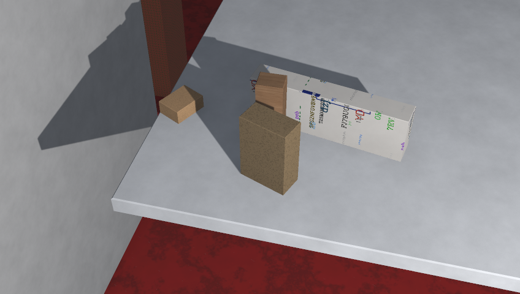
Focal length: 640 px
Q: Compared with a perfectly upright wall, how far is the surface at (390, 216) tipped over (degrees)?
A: 90°
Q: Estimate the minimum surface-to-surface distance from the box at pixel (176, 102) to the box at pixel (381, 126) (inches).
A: 3.3 inches
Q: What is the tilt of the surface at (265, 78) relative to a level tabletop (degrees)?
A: 0°
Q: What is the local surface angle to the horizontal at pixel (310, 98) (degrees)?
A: 89°
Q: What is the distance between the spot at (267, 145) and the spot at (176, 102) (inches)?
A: 9.1 inches
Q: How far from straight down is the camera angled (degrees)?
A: 46°
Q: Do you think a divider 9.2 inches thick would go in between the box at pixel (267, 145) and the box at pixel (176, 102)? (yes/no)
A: no
